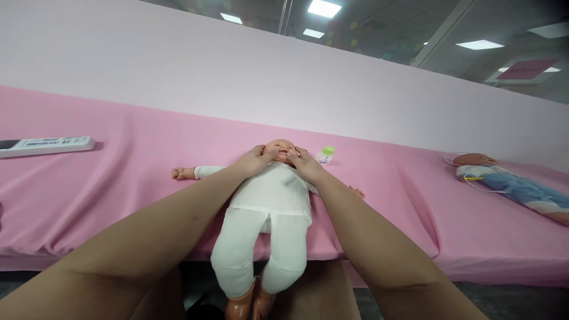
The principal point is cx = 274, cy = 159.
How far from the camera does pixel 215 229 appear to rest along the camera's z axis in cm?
24.7

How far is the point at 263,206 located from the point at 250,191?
0.052m

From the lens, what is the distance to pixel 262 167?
12.96 inches

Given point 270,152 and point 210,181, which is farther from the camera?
point 270,152

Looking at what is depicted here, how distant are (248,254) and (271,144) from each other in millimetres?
329

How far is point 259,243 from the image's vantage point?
251 mm

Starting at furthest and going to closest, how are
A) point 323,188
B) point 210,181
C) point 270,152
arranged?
point 270,152, point 323,188, point 210,181

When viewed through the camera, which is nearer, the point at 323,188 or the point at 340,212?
the point at 340,212

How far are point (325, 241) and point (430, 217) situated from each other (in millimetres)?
331

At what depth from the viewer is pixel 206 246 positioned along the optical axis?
235mm

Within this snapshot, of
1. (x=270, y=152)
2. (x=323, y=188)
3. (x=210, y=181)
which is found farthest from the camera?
(x=270, y=152)

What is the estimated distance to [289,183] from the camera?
0.316 metres

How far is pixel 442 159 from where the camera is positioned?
2.831ft

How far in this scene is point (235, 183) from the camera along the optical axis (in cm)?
29.5

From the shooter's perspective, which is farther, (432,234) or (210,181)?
(432,234)

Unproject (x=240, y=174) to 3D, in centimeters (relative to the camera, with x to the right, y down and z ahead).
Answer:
(-7.2, 4.1, 29.8)

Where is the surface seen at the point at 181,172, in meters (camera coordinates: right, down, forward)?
(-0.232, 0.042, 0.352)

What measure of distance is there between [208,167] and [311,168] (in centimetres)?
25.3

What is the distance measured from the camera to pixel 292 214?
25.3cm

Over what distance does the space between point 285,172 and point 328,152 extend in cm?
22.9

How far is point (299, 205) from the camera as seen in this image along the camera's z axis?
275 millimetres

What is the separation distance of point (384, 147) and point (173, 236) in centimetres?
106.6

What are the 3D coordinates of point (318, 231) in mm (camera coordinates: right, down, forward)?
(88, 194, 290)
